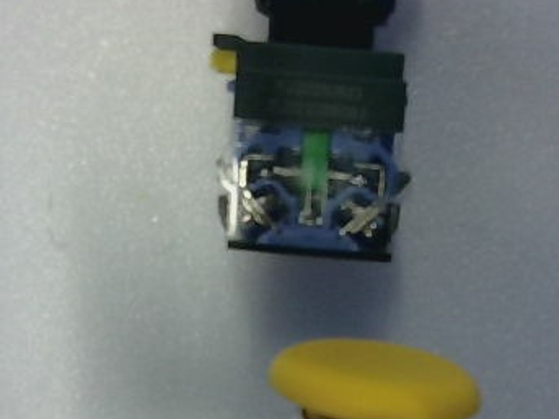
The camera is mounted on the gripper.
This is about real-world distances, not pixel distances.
How far from the spot at pixel <320, 74> is the spot at pixel <502, 240>? Around 6.4 centimeters
how far away is the spot at pixel <230, 271> from the camera in this shot Around 17.6 centimeters
Estimate how far from the lens the spot at pixel <313, 387> is. Around 13.1 centimeters
Work out how far the spot at pixel <502, 240> is from the camera's viewpoint. Around 17.6 centimeters
